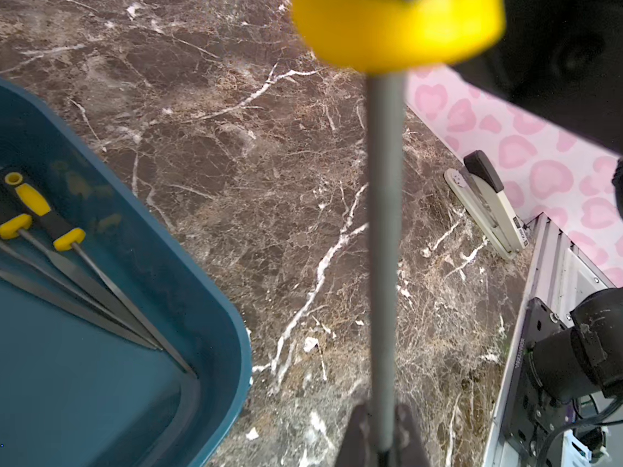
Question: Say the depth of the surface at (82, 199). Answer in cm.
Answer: 26.3 centimeters.

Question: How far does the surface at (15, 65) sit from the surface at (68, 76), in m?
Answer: 0.032 meters.

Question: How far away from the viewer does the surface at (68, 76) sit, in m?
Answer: 0.347 meters.

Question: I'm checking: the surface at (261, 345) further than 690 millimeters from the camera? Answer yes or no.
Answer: No.

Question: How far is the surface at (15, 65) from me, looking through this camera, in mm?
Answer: 332 millimeters.

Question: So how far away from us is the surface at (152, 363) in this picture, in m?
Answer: 0.259 meters.

